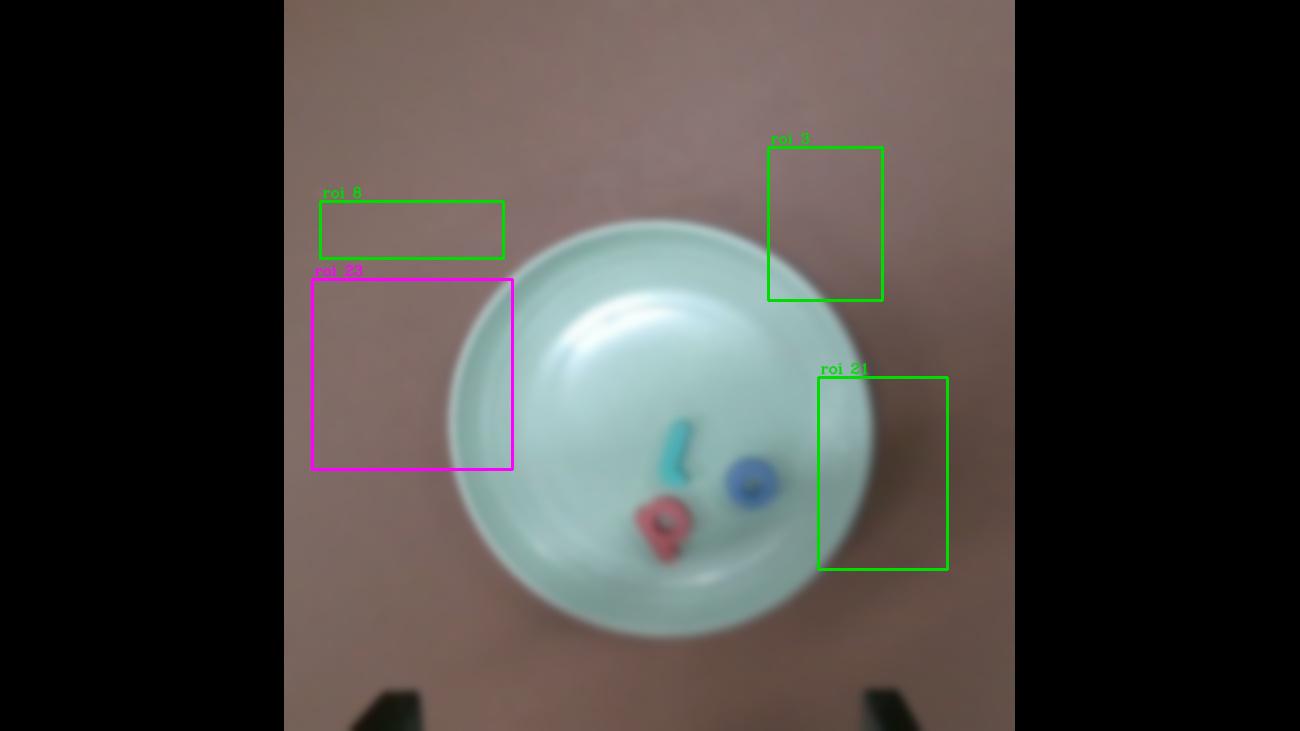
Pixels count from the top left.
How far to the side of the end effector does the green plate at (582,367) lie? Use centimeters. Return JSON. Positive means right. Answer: {"right_cm": -4}
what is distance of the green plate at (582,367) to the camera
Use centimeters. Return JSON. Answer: {"value_cm": 36}
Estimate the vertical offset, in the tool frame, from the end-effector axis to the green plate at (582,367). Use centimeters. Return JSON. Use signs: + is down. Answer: {"down_cm": -7}
